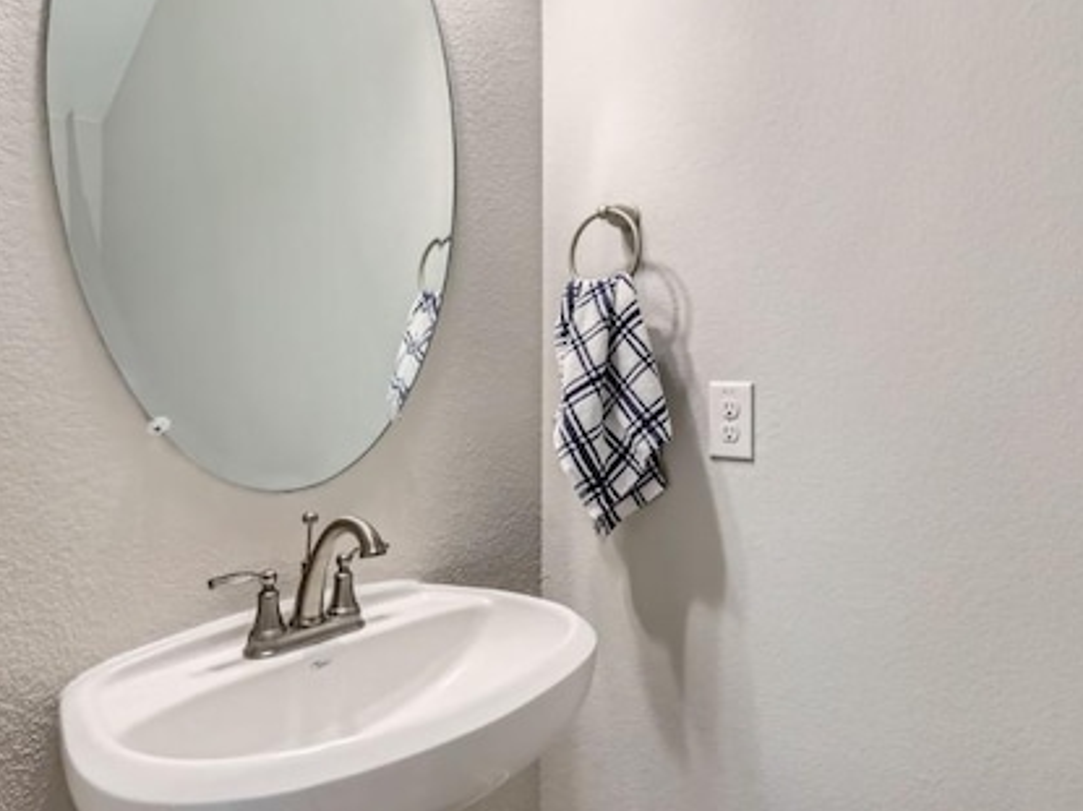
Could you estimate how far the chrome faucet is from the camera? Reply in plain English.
1.18 m from the camera.

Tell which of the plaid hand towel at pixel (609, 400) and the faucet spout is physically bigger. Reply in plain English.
The plaid hand towel is the larger one.

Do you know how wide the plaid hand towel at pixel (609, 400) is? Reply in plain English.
Roughly 0.15 m.

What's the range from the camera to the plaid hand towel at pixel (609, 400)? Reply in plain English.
About 1.41 m.

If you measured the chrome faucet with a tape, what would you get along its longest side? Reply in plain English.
It comes to about 0.22 m.

